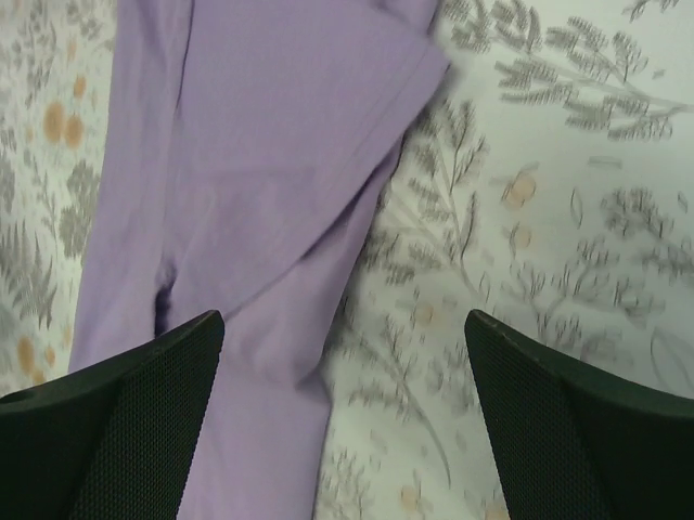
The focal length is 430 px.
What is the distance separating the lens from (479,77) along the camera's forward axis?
0.595 feet

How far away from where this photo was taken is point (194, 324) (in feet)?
0.415

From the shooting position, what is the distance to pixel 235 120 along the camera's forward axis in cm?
25.3

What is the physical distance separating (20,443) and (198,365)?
6.7 cm

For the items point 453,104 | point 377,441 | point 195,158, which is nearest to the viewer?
point 453,104

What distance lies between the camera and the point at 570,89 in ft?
0.534

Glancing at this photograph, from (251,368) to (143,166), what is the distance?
0.545 feet

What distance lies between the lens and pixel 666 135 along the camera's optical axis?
0.482 ft

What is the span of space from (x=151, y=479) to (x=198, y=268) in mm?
195

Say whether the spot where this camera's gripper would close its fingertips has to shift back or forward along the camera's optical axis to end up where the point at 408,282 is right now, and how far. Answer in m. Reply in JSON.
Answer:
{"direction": "forward", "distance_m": 0.052}

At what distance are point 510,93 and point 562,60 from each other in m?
0.022

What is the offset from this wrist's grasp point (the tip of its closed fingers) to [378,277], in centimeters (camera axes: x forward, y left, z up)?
(6.0, -1.7, 1.3)

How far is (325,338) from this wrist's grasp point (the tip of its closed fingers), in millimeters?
67

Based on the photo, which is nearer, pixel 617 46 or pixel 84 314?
pixel 617 46

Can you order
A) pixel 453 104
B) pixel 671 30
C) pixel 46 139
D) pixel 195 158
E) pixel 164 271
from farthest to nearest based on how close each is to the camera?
pixel 46 139, pixel 164 271, pixel 195 158, pixel 453 104, pixel 671 30

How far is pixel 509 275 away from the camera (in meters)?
0.177

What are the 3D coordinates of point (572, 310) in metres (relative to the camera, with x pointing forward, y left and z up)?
(0.164, -0.087, -0.018)

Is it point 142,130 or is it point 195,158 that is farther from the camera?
point 142,130

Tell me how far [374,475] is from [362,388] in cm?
4.4

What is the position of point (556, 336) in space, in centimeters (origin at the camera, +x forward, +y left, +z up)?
(16.7, -8.3, -2.8)

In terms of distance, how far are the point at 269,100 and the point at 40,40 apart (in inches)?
12.85

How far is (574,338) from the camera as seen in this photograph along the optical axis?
16.4cm

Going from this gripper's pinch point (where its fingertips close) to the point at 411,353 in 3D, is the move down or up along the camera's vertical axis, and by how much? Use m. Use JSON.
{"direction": "down", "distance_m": 0.023}

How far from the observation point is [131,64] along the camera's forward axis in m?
0.298

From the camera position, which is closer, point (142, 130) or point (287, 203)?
point (287, 203)

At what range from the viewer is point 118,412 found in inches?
3.21

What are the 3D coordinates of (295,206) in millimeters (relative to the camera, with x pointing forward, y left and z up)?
(227, 28, 31)
